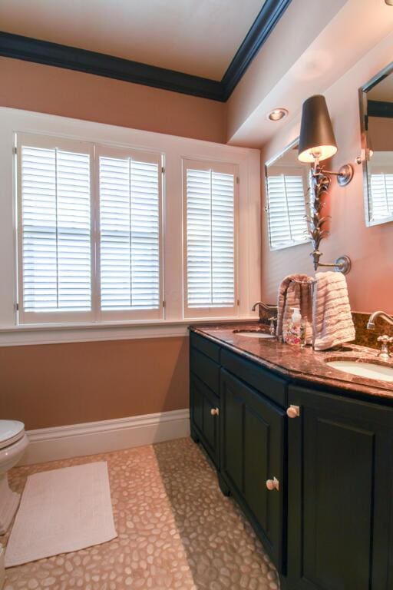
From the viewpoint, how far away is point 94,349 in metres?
2.06

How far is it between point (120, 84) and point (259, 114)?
1.06 meters

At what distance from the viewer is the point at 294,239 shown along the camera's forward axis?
1950mm

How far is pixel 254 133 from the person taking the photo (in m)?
2.17

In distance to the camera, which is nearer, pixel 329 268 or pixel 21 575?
pixel 21 575

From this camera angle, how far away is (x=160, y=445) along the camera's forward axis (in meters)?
2.16

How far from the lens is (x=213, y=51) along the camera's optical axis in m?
1.97

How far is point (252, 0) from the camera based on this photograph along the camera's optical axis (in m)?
1.61

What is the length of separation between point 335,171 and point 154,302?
147 centimetres

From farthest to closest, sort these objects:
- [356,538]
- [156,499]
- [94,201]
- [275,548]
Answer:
[94,201]
[156,499]
[275,548]
[356,538]

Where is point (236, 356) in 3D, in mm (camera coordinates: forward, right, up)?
(1399, 197, -308)

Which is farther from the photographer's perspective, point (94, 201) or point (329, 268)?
point (94, 201)

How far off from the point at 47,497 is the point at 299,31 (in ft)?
9.41

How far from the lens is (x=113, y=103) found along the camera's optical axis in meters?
2.08

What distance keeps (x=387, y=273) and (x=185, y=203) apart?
1475 millimetres

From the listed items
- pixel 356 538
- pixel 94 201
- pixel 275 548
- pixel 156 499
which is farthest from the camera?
pixel 94 201

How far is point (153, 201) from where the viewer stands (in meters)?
2.15

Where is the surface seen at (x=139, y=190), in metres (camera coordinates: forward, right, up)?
(2.12, -0.43, 0.79)

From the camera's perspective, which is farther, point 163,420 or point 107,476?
point 163,420

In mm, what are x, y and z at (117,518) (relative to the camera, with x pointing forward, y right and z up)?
(1477, -413, -1175)

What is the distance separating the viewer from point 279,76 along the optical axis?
159cm

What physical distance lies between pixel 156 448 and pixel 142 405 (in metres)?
0.33

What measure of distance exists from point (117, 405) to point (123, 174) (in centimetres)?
173
